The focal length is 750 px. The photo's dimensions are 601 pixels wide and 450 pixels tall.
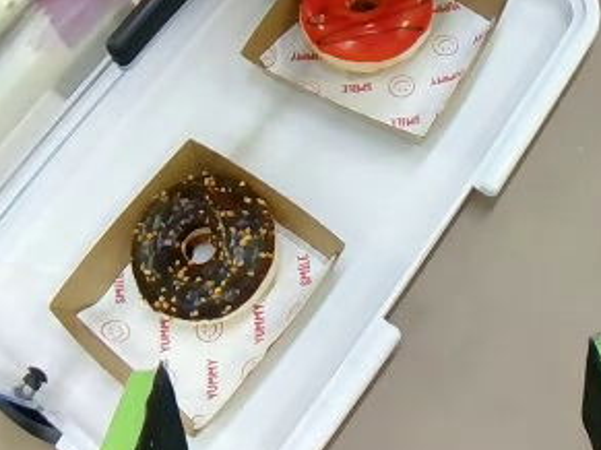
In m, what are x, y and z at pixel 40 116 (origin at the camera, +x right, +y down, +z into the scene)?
(-0.117, -0.046, 0.319)

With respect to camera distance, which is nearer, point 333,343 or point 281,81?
point 333,343

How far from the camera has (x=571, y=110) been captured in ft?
1.56

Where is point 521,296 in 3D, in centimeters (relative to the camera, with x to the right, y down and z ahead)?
(13.3, 4.5, 43.9)

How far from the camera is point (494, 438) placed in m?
0.41

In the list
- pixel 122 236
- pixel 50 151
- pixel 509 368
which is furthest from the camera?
pixel 122 236

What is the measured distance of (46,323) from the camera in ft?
1.57

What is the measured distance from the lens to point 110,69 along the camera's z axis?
0.32m

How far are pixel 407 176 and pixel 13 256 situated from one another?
0.28 metres

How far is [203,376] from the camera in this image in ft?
1.45

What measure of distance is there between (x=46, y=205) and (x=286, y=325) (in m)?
0.20

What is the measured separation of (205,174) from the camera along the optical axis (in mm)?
471

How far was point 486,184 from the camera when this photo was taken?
0.44 meters

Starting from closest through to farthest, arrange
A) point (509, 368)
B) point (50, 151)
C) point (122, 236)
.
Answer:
1. point (50, 151)
2. point (509, 368)
3. point (122, 236)

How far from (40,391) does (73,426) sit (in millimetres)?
34

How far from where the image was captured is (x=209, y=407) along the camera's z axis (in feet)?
1.42

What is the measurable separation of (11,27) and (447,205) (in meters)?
0.28

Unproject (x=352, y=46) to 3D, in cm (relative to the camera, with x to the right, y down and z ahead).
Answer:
(3.4, -11.8, 48.2)

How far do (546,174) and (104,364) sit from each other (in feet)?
0.99

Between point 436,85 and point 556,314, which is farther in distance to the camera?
point 436,85

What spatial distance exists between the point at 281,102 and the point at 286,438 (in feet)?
0.74

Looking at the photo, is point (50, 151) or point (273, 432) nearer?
point (50, 151)

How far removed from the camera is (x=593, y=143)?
18.24 inches
